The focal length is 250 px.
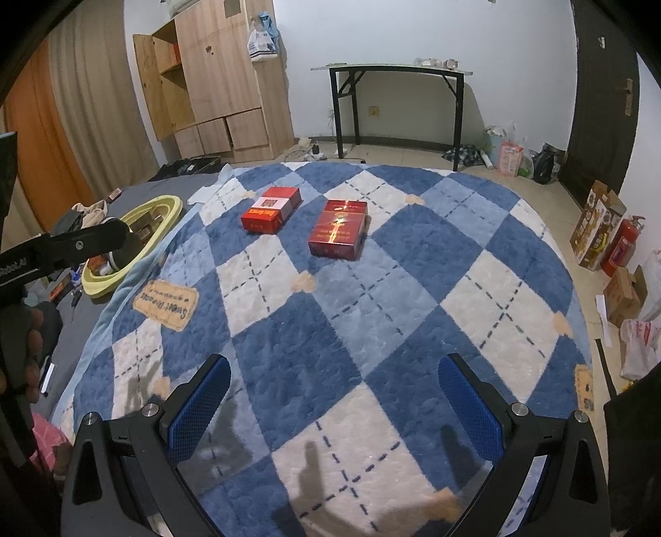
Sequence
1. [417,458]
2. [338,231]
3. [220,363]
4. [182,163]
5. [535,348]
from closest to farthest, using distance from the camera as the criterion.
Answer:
[220,363], [417,458], [535,348], [338,231], [182,163]

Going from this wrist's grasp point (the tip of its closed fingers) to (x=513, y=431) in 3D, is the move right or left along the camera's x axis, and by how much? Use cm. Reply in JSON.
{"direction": "right", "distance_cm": 5.3}

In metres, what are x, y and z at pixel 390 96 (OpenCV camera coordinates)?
(0.436, -1.454, 1.562)

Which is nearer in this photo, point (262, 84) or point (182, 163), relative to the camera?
point (262, 84)

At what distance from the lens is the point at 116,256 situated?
0.326 metres

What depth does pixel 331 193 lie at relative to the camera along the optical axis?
395 mm

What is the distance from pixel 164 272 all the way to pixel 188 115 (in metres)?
2.497

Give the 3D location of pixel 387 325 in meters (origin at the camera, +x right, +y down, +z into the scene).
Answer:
(0.050, 0.039, 0.234)

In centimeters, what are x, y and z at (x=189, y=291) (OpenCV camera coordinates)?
(-20.0, 1.1, 31.0)

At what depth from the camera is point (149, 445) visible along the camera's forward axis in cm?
4.6

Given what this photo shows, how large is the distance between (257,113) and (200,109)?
60.0cm

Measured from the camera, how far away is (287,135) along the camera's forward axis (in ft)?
6.386

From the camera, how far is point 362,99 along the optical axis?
1.645 m

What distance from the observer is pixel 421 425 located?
16.8 centimetres

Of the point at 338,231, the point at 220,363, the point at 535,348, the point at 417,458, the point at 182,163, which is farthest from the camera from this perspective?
the point at 182,163

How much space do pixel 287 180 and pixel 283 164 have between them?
9.6cm

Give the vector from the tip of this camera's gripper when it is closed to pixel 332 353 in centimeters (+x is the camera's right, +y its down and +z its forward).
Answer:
(-0.3, 2.7, 9.5)

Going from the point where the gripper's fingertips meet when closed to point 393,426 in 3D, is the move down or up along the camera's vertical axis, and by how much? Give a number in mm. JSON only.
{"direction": "down", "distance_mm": 75}

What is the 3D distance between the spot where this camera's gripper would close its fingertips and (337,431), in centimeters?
9.3

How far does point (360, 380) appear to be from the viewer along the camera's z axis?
0.667 feet

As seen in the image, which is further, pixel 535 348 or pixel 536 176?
pixel 536 176

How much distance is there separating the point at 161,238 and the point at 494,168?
202.8 cm

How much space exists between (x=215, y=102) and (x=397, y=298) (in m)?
2.209

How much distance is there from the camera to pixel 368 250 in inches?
11.86

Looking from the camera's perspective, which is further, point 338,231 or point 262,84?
point 262,84

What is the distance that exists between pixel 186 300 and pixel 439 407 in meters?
0.318

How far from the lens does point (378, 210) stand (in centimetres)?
35.0
